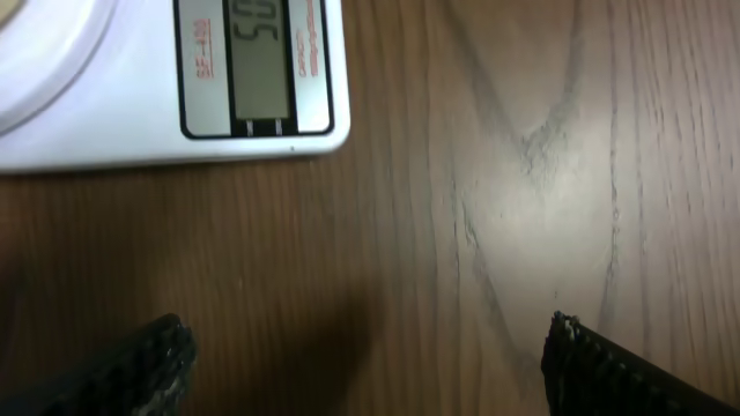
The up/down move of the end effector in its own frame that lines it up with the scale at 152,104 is 4.7 centimeters up.
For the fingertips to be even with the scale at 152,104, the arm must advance 6.6 centimeters.
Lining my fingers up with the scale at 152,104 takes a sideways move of 7.9 centimeters to the left.
